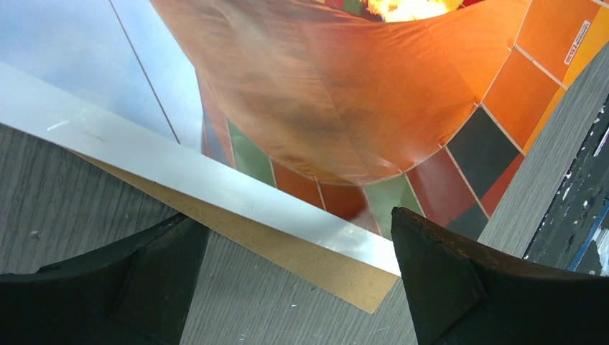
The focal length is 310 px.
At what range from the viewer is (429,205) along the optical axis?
0.181 metres

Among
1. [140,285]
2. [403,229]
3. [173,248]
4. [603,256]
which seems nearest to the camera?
[140,285]

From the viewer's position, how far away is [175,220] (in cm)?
12.0

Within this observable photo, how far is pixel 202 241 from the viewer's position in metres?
0.141

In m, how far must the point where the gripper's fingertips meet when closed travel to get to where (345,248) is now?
0.036

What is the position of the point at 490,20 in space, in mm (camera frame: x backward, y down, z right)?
(-163, -82, 99)

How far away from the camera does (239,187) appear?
137 millimetres

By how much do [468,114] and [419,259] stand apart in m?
0.102

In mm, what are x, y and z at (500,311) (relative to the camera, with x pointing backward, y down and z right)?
(-67, 30, 43)

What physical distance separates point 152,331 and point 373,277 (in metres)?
0.123

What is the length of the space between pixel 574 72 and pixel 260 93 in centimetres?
21.6

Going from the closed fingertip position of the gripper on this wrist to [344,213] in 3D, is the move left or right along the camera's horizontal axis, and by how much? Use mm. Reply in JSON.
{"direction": "right", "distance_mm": 23}

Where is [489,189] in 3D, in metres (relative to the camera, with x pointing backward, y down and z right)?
(-0.202, 0.010, 0.121)

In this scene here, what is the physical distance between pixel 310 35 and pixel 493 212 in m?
0.180

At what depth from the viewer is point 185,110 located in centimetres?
12.4

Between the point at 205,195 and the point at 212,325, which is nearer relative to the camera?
the point at 205,195

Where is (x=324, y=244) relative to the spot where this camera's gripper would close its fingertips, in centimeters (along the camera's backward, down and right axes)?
(-1.1, 1.8, 1.3)

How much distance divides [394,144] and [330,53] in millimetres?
57

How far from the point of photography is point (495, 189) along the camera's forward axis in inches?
8.09

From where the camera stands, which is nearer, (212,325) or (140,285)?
(140,285)

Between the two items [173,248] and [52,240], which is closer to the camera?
[173,248]

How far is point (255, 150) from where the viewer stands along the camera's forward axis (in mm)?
137

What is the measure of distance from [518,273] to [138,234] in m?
0.109

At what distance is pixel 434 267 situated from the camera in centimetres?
10.1

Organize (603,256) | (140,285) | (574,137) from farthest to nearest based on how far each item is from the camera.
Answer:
(603,256) > (574,137) > (140,285)

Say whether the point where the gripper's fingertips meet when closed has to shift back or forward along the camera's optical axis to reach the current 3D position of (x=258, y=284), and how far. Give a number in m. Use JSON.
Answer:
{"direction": "forward", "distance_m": 0.022}

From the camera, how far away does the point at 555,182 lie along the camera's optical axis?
231 millimetres
